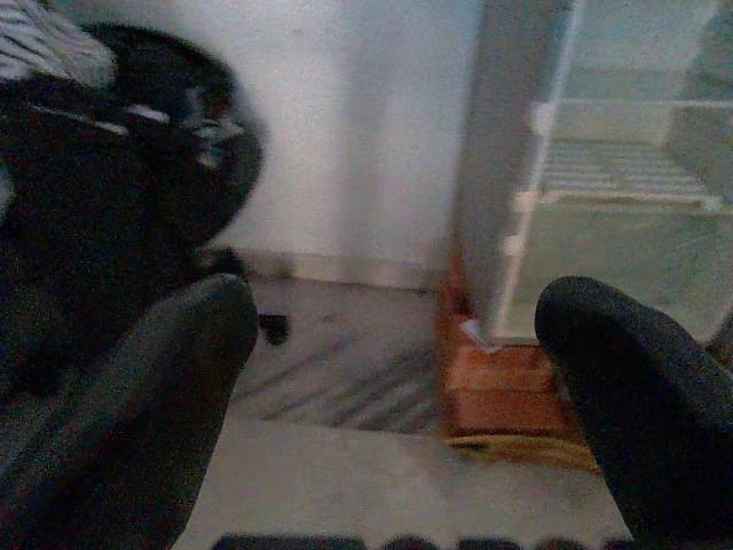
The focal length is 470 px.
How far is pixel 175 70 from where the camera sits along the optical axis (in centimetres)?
85.3

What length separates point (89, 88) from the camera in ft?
2.042

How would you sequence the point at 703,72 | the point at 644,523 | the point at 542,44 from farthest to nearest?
the point at 703,72 → the point at 542,44 → the point at 644,523

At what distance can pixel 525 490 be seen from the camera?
2.837ft

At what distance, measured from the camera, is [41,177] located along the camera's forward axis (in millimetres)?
569

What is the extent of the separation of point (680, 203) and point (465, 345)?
0.442 meters

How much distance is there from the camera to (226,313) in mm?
89

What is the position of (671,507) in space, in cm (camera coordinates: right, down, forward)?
(4.2, 3.2, 6.4)

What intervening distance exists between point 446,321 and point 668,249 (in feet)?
1.506

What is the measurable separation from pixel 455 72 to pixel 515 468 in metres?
0.811

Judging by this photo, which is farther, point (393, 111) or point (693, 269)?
point (393, 111)

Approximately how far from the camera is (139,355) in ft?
0.221

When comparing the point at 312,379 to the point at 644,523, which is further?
the point at 312,379

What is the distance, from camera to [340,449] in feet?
2.999

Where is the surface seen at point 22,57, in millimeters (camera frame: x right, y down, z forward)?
(-438, -275, 586)

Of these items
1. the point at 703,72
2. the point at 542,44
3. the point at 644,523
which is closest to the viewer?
the point at 644,523

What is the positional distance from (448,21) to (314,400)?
2.714 feet

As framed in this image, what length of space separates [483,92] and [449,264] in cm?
49.1

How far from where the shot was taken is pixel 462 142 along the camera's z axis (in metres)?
1.064

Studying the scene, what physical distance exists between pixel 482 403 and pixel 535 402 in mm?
110

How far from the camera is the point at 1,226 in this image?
0.607 meters

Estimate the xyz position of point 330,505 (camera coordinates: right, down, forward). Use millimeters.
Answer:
(-70, 410, 828)
